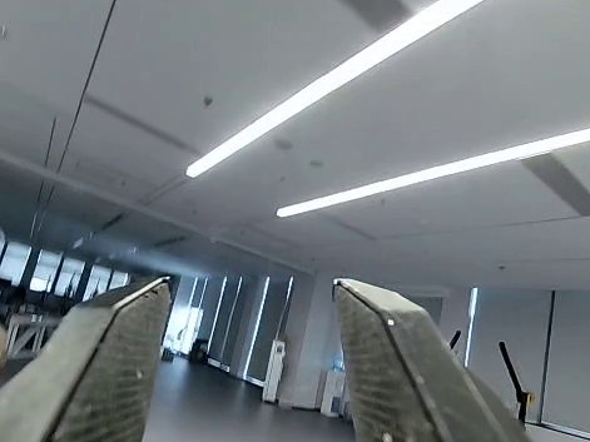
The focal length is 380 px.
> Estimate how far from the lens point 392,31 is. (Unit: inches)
63.6 inches
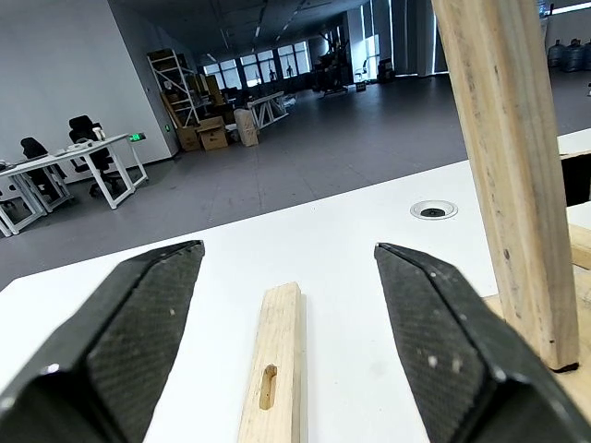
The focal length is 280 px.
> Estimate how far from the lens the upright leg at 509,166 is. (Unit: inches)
5.0 inches
